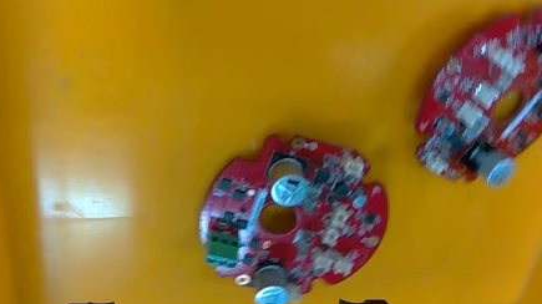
open gripper how much for the circuit board, in m?
Answer: 0.091
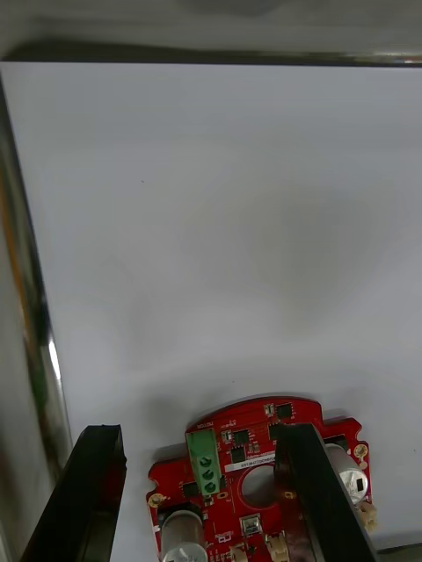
open gripper how much for the green block, in m?
Answer: 0.010
